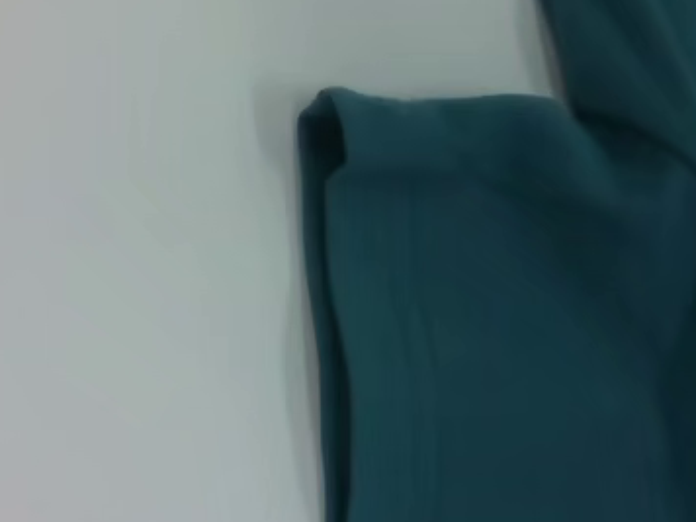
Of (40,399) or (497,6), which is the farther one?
(497,6)

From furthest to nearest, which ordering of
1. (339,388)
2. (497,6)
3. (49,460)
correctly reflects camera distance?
(497,6)
(339,388)
(49,460)

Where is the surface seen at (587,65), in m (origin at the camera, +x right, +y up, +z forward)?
(0.058, 0.048, 0.295)

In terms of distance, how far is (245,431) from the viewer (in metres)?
0.220

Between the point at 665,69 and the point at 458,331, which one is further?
the point at 665,69

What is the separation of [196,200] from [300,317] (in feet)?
0.103

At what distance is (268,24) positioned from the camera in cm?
26.4

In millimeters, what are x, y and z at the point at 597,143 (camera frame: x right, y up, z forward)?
(59, 28, 286)

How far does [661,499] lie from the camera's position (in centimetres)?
25.0

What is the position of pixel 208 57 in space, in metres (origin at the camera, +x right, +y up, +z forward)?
(-0.030, 0.043, 0.253)

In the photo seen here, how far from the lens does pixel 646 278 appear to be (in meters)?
0.272

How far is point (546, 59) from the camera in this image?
0.971ft

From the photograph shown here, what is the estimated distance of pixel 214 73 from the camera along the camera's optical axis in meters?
0.252

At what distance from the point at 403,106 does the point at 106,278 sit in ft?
0.257

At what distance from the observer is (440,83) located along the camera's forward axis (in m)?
0.278

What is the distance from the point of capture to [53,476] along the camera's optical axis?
0.202m

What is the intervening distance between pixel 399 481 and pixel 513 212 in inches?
2.83

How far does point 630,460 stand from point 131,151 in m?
0.121

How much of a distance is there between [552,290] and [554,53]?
6.7 cm

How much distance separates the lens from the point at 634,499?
0.811ft

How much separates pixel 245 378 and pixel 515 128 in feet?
0.296

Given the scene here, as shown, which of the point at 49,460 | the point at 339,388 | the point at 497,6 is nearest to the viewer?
the point at 49,460

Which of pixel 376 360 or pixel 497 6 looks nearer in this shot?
pixel 376 360
